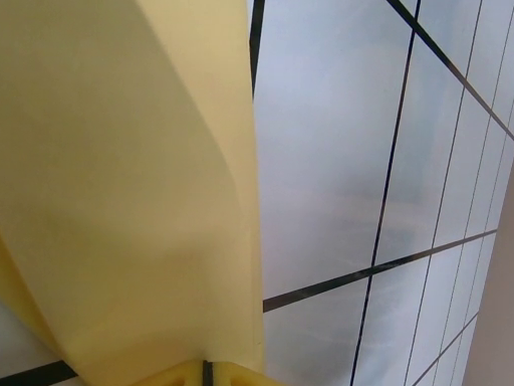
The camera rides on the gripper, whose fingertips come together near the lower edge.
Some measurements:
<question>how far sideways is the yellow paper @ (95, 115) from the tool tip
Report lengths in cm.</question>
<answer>Left 1.8 cm.</answer>
